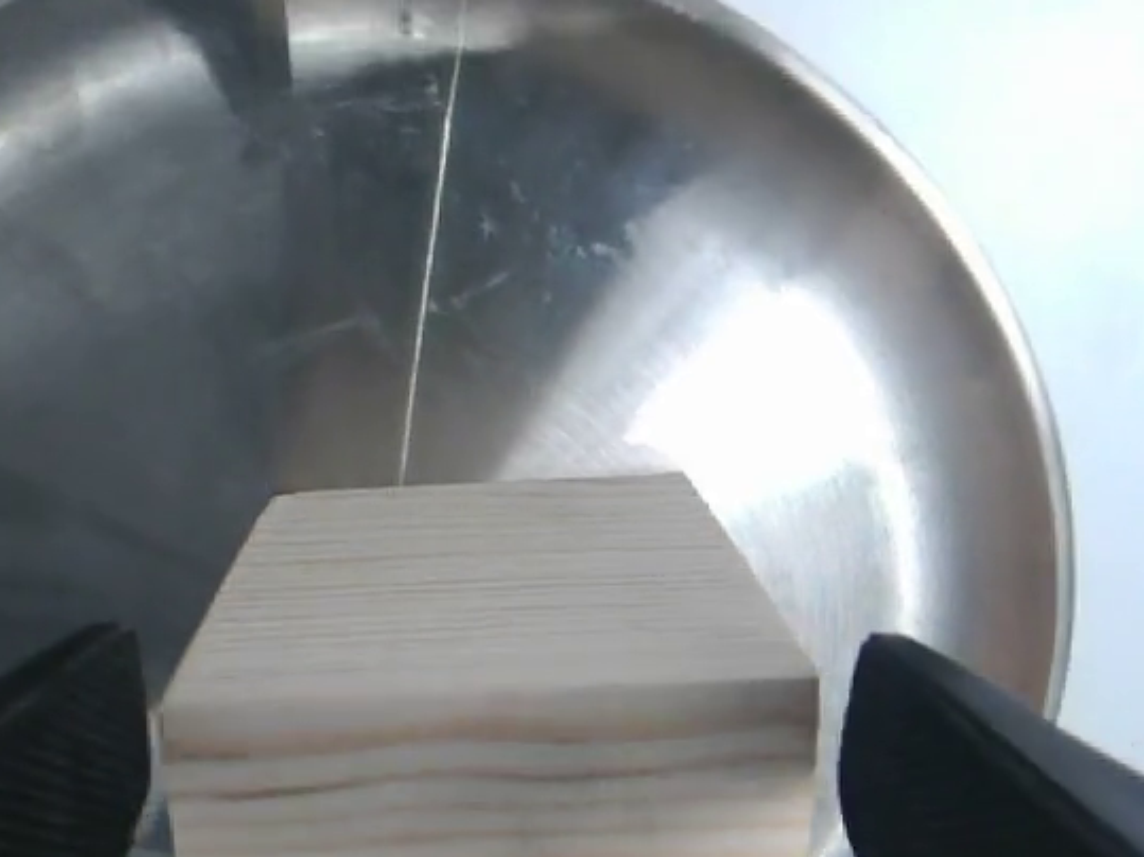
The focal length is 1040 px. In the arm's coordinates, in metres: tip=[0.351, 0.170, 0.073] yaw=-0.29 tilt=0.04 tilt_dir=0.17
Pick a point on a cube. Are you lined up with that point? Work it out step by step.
Cube: at (487, 743)
Spot straight below the gripper: (497, 759)
Error right in the image ≈ -0.002 m
Error up in the image ≈ 0.008 m
Image right, in the arm's axes = (cos(yaw), sin(yaw)) = (cos(-0.29), sin(-0.29)) = (0.958, -0.286)
Image up, in the arm's axes = (-sin(yaw), cos(yaw)) = (0.286, 0.958)
Move = error right · image right + error up · image up = -0.002 · (0.958, -0.286) + 0.008 · (0.286, 0.958) = (0.000, 0.008) m
Target = tip + move = (0.351, 0.170) + (0.000, 0.008) = (0.351, 0.178) m
Distance to move = √(0.000² + 0.008²) = 0.008 m
Lined up (within 0.02 m)? 0.008 < 0.02, so yes
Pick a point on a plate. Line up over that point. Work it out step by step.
Plate: at (64, 319)
Spot straight below the gripper: (497, 759)
Error right in the image ≈ -0.071 m
Error up in the image ≈ 0.033 m
Image right, in the arm's axes = (cos(yaw), sin(yaw)) = (cos(-0.29), sin(-0.29)) = (0.958, -0.286)
Image up, in the arm's axes = (-sin(yaw), cos(yaw)) = (0.286, 0.958)
Move = error right · image right + error up · image up = -0.071 · (0.958, -0.286) + 0.033 · (0.286, 0.958) = (-0.059, 0.052) m
Target = tip + move = (0.351, 0.170) + (-0.059, 0.052) = (0.292, 0.222) m
Distance to move = √((-0.059)² + 0.052²) = 0.079 m
Lined up before moving (within 0.02 m)? 0.079 ≥ 0.02, so no
